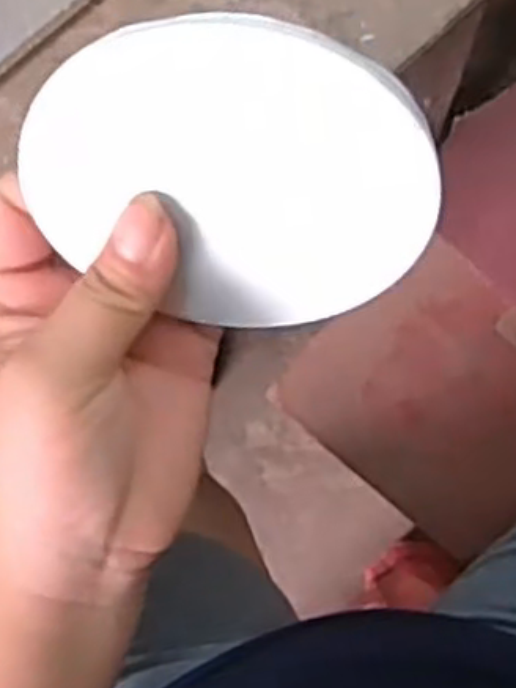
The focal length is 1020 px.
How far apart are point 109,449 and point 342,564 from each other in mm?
846

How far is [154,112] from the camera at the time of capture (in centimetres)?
23.7

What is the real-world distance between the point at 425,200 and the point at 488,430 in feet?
1.400

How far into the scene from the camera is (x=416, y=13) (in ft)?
1.529

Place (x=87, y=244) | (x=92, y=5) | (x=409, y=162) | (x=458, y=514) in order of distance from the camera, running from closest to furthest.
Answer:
(x=409, y=162), (x=87, y=244), (x=92, y=5), (x=458, y=514)

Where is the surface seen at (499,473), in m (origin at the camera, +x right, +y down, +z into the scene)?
(0.155, 0.083, 0.649)

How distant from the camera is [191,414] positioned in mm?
297

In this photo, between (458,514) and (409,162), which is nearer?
(409,162)

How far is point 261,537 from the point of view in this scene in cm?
107.8

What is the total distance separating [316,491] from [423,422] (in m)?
0.433

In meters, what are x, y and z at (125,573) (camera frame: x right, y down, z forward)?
(-0.036, 0.063, 0.279)

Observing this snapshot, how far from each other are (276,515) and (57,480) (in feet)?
2.758

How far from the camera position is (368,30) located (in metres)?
0.464

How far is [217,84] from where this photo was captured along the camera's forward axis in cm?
22.9

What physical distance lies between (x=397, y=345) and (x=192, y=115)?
1.446 ft

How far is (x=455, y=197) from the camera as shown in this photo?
1.073 feet

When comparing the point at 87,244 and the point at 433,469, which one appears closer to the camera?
the point at 87,244

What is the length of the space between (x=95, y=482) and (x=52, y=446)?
0.016m

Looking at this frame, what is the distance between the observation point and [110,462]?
262 millimetres

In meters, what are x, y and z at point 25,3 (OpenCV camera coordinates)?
(-0.102, -0.150, 0.463)

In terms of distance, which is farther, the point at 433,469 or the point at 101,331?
the point at 433,469

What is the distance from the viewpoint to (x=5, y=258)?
277 millimetres

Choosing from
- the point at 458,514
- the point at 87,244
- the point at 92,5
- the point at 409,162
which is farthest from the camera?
the point at 458,514
